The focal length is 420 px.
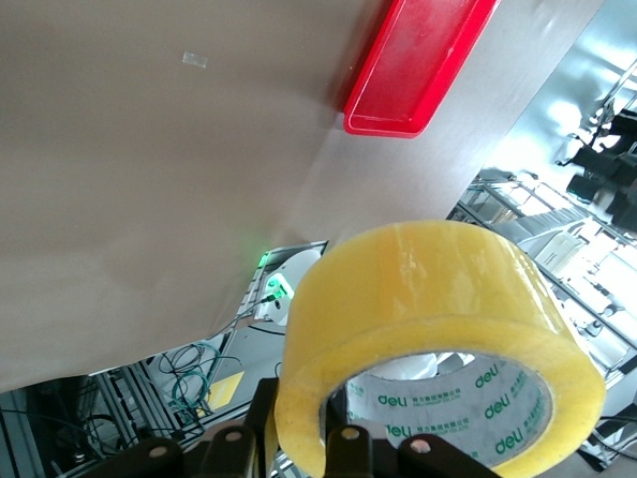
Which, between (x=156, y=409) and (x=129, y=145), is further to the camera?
(x=156, y=409)

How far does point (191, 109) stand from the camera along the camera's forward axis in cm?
56.2

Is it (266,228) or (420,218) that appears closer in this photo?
(266,228)

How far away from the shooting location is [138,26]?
454mm

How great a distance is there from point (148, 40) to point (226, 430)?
47.7 cm

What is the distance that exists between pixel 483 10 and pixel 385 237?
84.6cm

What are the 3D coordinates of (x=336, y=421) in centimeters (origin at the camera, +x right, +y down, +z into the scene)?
(0.5, 5.7, 12.7)

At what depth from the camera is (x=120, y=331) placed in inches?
30.95

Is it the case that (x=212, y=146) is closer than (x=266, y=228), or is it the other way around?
(x=212, y=146)

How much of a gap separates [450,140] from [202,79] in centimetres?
76.6

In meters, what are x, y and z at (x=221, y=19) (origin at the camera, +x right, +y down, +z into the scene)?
(-0.117, -0.265, 0.505)

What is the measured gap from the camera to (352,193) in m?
0.97

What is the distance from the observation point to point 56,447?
49.50 inches

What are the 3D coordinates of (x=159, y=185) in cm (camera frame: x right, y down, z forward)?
(-23.3, -7.8, 61.4)

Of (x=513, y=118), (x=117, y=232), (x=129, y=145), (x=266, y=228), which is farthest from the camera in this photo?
(x=513, y=118)

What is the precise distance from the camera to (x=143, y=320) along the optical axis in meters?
0.81

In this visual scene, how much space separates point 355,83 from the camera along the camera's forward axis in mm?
722

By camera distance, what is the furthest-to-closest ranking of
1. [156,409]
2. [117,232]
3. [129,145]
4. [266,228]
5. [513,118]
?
[156,409] > [513,118] > [266,228] > [117,232] > [129,145]

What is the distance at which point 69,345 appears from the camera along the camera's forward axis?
72.3cm

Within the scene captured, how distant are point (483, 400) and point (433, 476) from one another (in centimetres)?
8.6

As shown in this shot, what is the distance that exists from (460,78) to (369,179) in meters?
0.30

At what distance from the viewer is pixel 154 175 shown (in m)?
0.60

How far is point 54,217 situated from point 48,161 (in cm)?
8.6
